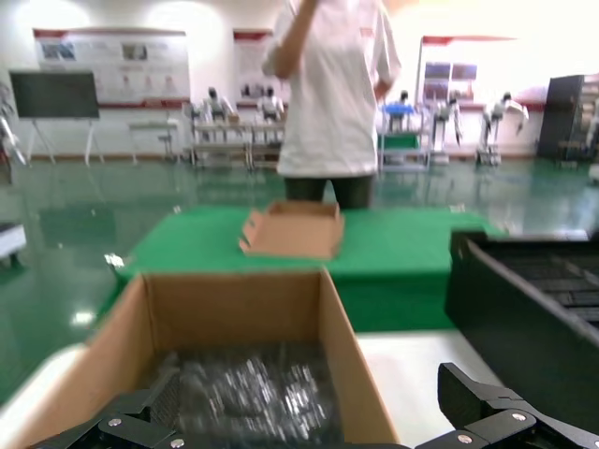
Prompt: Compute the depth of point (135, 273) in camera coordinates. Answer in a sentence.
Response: Relative to the camera, point (135, 273) sits at a depth of 35.3 inches.

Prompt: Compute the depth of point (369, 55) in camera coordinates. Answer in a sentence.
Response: Relative to the camera, point (369, 55) sits at a depth of 52.5 inches.

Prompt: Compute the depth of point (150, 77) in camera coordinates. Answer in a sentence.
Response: Relative to the camera, point (150, 77) sits at a depth of 317.6 inches.

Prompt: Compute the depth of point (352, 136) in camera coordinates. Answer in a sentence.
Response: Relative to the camera, point (352, 136) sits at a depth of 53.9 inches.

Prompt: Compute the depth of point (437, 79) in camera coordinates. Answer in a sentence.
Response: Relative to the camera, point (437, 79) sits at a depth of 313.6 inches.

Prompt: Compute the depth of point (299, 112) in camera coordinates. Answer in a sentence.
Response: Relative to the camera, point (299, 112) sits at a depth of 53.9 inches.

